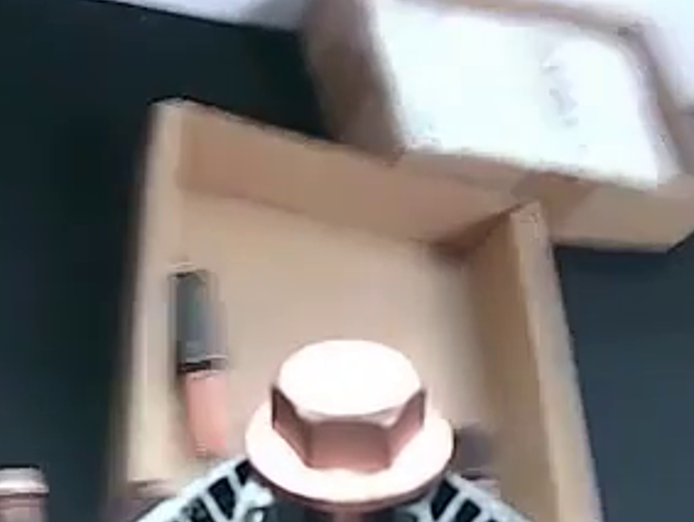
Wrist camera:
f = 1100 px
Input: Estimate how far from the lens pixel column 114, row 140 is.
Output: 46.0cm
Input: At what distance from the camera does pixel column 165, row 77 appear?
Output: 49.5cm
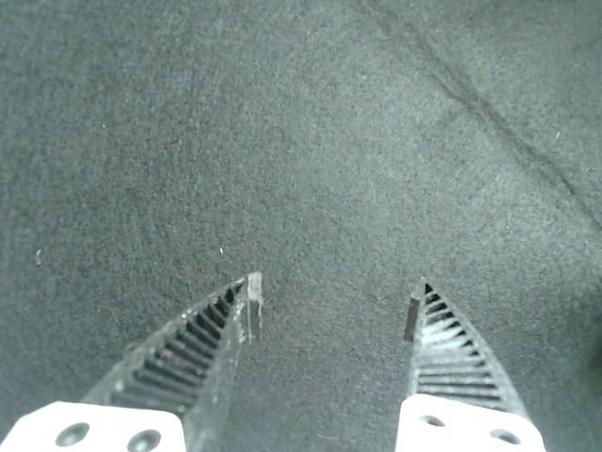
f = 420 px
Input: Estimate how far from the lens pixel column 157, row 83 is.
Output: 23.1cm
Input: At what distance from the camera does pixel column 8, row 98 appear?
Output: 21.0cm
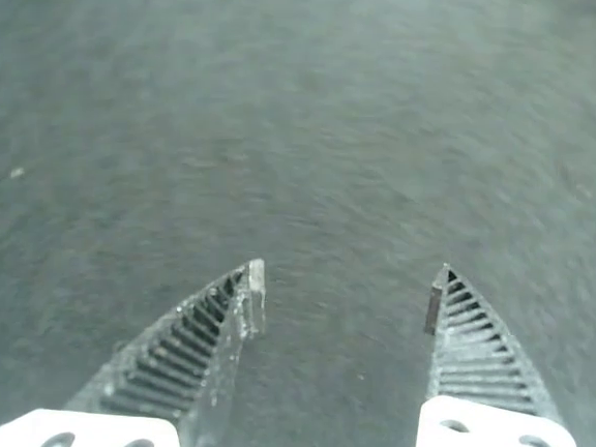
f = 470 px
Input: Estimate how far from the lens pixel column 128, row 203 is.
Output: 16.6cm
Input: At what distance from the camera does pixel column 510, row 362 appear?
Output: 8.9cm
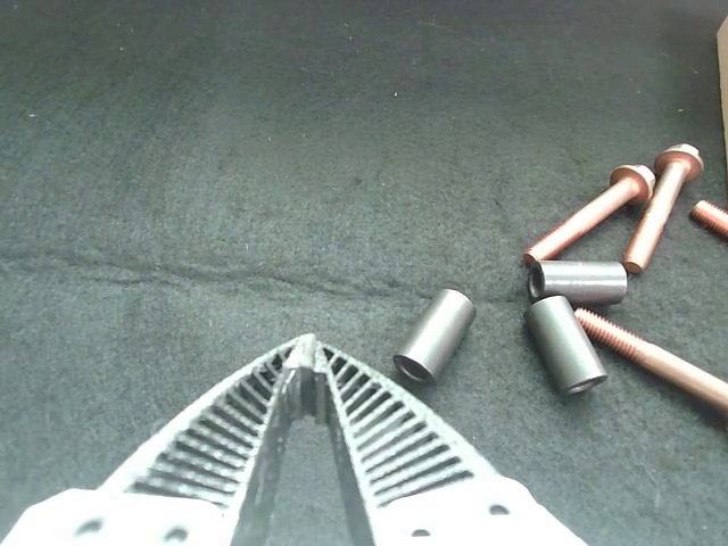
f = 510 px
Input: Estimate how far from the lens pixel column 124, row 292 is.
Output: 19.8cm
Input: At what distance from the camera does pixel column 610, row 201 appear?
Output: 21.2cm
